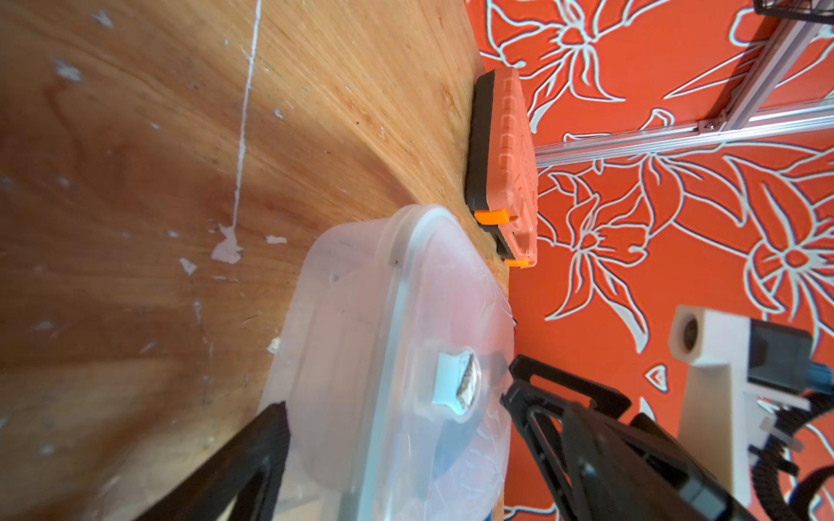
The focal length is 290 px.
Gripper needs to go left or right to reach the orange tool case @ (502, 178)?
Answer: right
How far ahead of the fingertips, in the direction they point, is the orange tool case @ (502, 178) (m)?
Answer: 0.27
